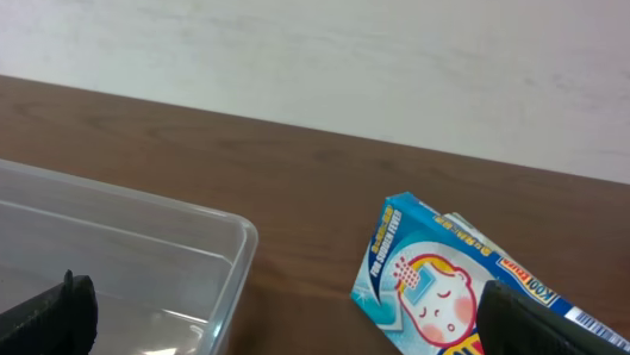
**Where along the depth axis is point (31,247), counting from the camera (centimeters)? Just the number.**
28.2

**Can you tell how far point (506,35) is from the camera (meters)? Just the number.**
0.534

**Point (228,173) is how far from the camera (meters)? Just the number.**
0.461

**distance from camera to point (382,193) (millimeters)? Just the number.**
489

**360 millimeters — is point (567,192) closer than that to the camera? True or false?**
false

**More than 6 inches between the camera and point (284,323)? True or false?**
true

